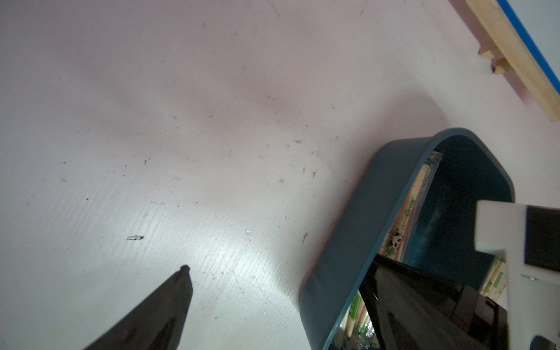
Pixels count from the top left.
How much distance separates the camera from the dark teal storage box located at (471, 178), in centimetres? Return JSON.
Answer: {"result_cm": 22}
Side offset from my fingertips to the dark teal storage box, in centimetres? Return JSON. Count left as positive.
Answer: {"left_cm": -22}
